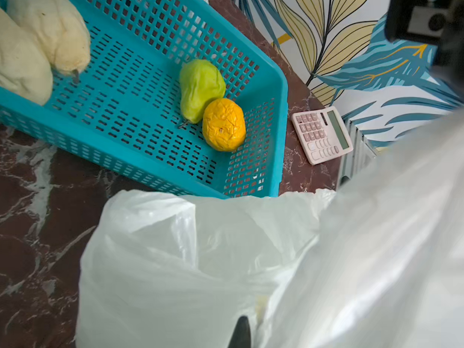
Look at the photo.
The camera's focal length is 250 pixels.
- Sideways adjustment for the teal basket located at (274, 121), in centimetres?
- 2.2 centimetres to the right
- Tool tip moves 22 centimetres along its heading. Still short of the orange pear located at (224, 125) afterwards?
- yes
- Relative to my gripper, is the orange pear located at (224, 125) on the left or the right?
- left
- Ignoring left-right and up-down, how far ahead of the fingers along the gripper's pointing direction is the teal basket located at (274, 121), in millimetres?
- 315 millimetres
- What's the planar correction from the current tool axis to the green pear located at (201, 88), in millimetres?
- 85 millimetres to the left and 36 millimetres up
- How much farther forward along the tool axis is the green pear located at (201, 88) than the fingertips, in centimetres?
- 32.2 centimetres
